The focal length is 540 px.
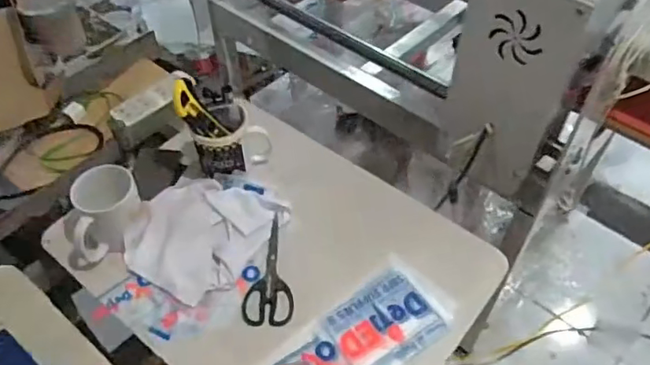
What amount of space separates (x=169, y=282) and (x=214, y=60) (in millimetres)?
749

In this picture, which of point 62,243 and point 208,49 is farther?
point 208,49

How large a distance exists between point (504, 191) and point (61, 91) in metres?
0.751

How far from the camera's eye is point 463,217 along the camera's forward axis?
1426 mm

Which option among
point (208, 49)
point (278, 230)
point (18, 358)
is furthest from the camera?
point (208, 49)

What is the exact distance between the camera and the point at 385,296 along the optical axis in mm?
692

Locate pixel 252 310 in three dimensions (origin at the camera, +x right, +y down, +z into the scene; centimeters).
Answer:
(-9.1, 16.1, 68.4)

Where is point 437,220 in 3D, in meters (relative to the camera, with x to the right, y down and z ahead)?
(0.164, 0.055, 0.787)

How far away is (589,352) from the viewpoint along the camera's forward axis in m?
1.402

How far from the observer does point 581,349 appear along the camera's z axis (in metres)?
1.405

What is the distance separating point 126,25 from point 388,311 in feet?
3.580

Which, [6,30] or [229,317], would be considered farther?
[6,30]

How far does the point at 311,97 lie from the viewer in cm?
164.8

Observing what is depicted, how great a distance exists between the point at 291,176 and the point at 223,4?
0.523 m

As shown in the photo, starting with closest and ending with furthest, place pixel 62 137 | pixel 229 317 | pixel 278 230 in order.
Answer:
1. pixel 229 317
2. pixel 278 230
3. pixel 62 137

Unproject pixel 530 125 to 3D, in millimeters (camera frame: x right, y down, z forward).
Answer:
(297, -82, 782)

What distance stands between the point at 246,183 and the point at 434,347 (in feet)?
1.133

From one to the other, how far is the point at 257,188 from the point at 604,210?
130.1cm

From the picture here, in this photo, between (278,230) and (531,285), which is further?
(531,285)

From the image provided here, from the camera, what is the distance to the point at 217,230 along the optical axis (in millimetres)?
743

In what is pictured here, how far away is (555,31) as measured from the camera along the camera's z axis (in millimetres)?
669

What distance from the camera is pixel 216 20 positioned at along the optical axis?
1233 millimetres

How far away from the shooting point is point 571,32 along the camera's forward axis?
2.161 ft
